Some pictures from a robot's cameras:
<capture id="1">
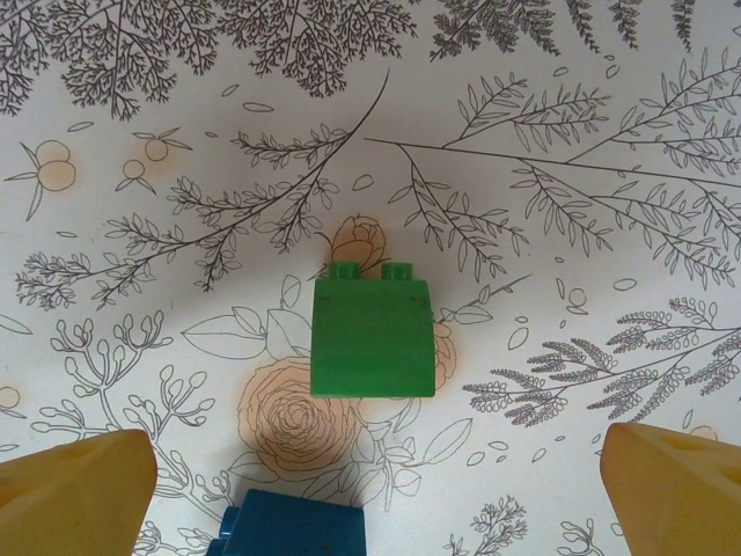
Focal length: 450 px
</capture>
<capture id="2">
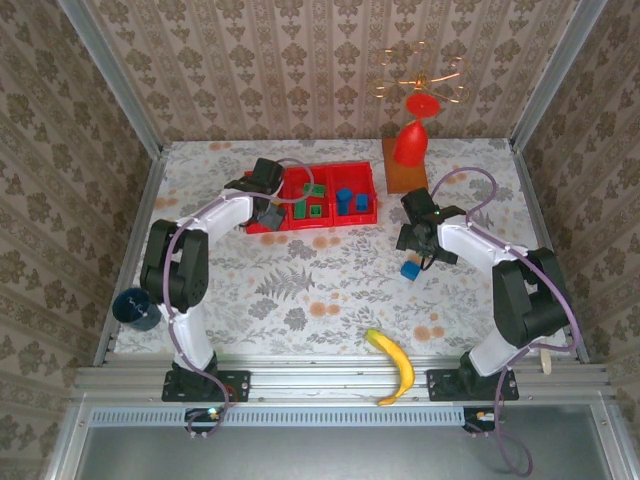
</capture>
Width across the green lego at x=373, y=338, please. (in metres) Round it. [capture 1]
0.03

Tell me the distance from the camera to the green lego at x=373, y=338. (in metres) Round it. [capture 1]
0.12

